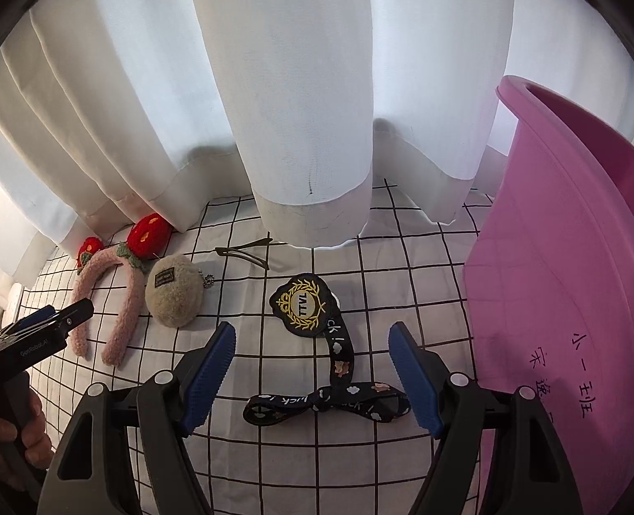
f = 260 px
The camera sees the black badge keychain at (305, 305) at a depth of 213 millimeters.
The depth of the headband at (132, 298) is 225 millimeters.
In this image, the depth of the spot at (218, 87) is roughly 132 millimeters.
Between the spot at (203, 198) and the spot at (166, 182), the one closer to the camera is the spot at (166, 182).
